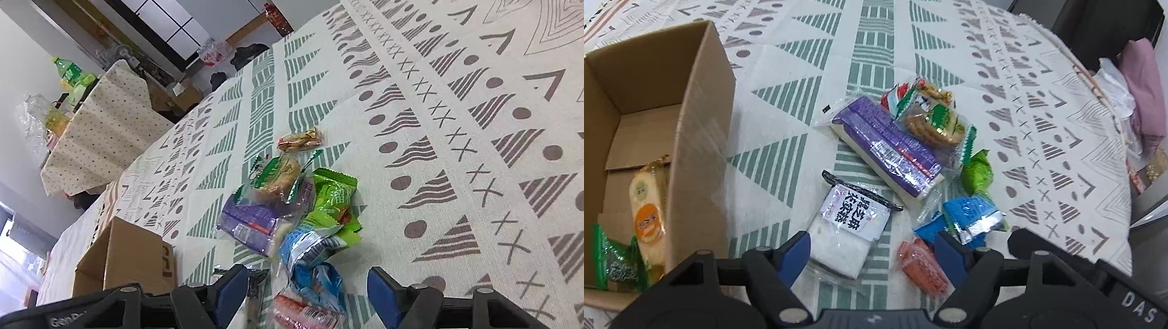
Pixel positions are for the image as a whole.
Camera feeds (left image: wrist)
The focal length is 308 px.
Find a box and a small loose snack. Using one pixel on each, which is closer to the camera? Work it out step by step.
Box: at (128, 255), depth ≈ 30.6 cm
Small loose snack: at (300, 140), depth ≈ 34.1 cm
Depths: 30.6 < 34.1
Answer: box
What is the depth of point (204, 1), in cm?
221.1
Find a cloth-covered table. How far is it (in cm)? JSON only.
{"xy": [482, 111], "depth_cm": 22.6}
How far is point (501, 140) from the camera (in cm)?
20.1
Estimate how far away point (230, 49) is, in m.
2.41
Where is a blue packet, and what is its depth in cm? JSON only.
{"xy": [318, 284], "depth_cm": 20.3}
